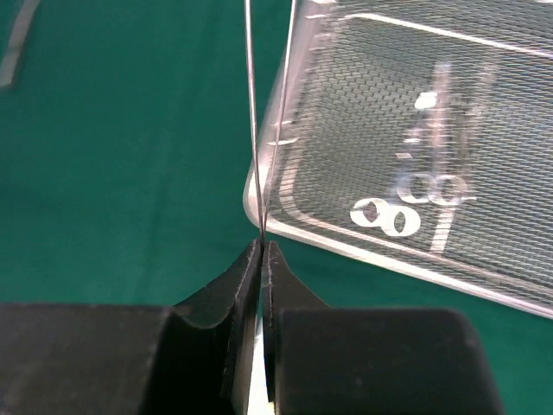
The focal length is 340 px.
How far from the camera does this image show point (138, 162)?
1.142ft

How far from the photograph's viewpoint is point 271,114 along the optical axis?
0.335 metres

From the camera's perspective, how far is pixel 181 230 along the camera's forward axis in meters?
0.338

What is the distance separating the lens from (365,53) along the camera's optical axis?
1.069 feet

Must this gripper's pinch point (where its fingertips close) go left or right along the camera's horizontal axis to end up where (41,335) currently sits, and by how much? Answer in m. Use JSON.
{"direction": "left", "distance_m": 0.016}

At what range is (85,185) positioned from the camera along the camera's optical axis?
35.3cm

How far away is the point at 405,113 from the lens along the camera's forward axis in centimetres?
31.7

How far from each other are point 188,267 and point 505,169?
0.312 meters

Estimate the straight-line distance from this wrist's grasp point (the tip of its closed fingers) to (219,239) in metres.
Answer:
0.191

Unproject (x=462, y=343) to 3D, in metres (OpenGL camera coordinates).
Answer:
(0.017, -0.012, -0.031)

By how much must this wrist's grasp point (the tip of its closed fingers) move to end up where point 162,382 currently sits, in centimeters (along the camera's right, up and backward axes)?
(-0.5, 0.0, 11.7)

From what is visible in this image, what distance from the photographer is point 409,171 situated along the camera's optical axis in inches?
12.32

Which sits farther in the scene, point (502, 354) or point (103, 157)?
point (103, 157)

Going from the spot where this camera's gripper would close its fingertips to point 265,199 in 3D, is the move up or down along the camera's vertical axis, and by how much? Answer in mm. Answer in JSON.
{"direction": "up", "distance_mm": 29}

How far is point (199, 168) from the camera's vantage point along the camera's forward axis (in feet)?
1.117

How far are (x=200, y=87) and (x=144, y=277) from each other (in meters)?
0.201

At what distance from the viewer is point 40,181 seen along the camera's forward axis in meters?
0.360

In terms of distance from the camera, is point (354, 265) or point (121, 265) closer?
point (354, 265)

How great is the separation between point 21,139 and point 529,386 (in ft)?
1.827

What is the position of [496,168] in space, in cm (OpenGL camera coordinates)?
(20.0, 4.1, -30.6)

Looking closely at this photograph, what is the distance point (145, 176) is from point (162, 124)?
56 millimetres

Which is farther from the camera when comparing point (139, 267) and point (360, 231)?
point (139, 267)

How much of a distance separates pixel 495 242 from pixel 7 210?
1.619 ft

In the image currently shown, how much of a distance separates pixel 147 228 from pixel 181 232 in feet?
0.118

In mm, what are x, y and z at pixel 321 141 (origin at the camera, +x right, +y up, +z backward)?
(43, 68, -324)
